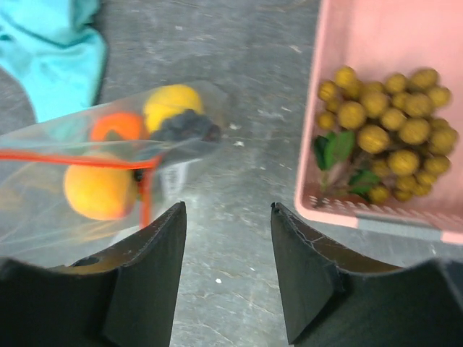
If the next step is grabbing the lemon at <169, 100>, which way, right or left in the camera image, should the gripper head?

left

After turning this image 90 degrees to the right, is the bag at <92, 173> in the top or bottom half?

top

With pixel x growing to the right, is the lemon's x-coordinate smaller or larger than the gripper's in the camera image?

smaller

